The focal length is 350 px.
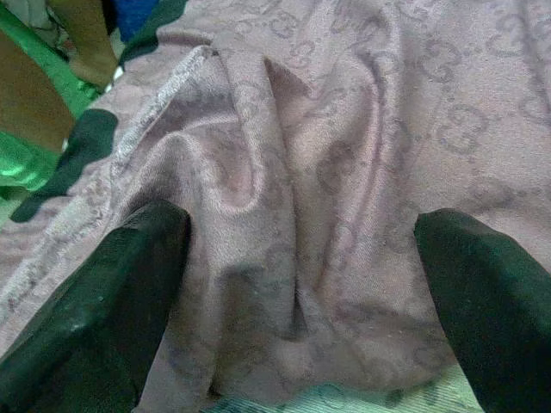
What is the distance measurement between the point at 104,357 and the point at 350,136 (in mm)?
74

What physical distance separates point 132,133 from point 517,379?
109 millimetres

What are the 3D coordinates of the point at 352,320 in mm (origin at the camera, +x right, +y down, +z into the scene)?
(21, 32, 96)

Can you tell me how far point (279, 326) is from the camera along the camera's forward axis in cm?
9.0

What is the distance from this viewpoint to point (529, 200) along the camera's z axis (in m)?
0.097

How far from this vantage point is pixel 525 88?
10.7cm

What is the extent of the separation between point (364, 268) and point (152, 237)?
5.7 centimetres

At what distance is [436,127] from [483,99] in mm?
18

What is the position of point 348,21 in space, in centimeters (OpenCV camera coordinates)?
(2.6, -6.4, 12.2)

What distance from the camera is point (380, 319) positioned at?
0.318 feet

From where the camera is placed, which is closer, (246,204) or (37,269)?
(246,204)

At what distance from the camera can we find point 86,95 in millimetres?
865

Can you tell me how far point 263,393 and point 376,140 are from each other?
0.251 feet

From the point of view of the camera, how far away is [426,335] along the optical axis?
0.099 m

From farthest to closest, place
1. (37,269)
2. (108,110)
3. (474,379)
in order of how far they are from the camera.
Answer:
(108,110) → (37,269) → (474,379)

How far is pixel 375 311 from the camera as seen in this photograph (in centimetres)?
9.7

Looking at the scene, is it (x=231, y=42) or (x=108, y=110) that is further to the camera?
(x=108, y=110)

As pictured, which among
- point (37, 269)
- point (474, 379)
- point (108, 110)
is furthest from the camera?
point (108, 110)

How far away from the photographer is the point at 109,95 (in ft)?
0.773

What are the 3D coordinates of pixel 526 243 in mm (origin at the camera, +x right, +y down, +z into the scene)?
(69, 11, 96)

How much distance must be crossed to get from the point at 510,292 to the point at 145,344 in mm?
70

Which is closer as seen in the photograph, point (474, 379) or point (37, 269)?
point (474, 379)

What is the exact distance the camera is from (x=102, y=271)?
0.208 feet
